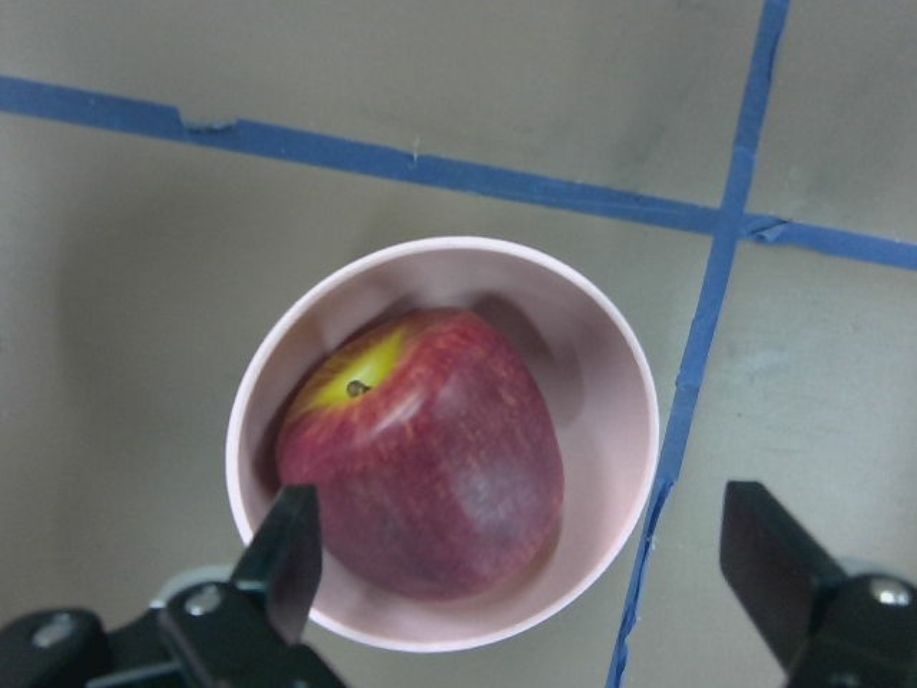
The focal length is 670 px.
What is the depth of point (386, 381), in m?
0.18
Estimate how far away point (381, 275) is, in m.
0.18
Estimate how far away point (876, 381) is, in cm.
27.2
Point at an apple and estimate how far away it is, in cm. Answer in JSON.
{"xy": [419, 430], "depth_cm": 17.3}
